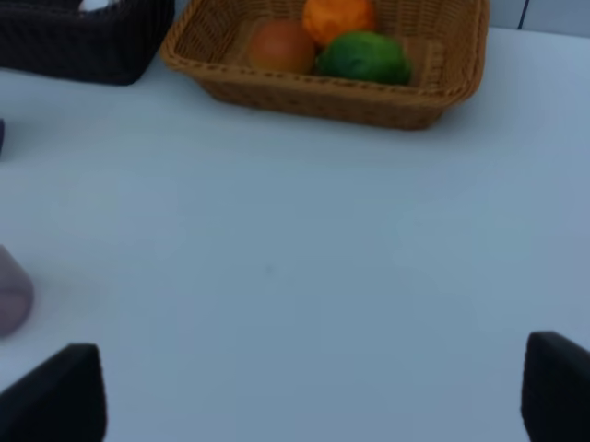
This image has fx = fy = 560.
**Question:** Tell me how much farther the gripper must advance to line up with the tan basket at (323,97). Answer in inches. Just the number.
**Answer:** 16.6

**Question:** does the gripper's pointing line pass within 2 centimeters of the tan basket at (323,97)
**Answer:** no

